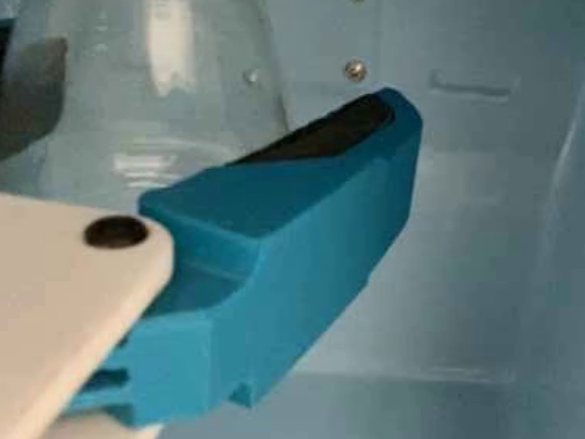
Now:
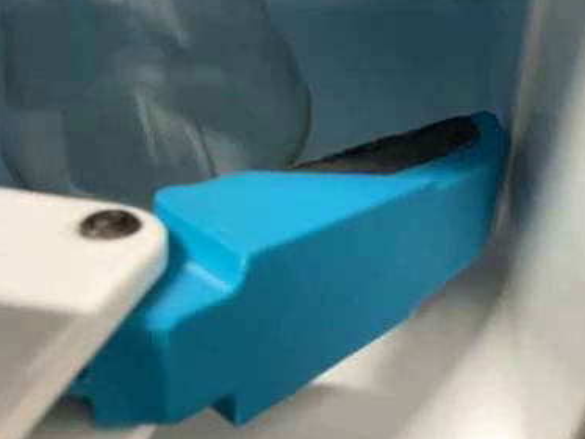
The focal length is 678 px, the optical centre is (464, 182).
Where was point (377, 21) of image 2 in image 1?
[439, 393]
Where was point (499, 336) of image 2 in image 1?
out of view
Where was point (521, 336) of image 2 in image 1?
out of view
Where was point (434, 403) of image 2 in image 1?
out of view
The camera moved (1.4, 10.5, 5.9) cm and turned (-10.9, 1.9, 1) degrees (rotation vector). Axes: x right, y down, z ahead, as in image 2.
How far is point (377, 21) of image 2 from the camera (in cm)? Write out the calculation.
Same point in image 1: (439, 393)
Lens distortion: small
Without the rotation = (439, 393) rotated by (10.9, -1.9, -1) degrees = (420, 259)
Disparity in y = 259 - 21 = 238 px
Pixels from centre = 259 - 182 = 77 px
Depth = (focal length × move down - pixels from centre × move ahead) / disparity = (678 × 10.5 - 77 × 5.9) / 238 = (7119 - 454.3) / 238 = 6664.7 / 238 = 28.0 cm
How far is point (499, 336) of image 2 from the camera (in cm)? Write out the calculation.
Same point in image 1: out of view, so can't triangulate
Depth by eye ≈ 18.2 cm
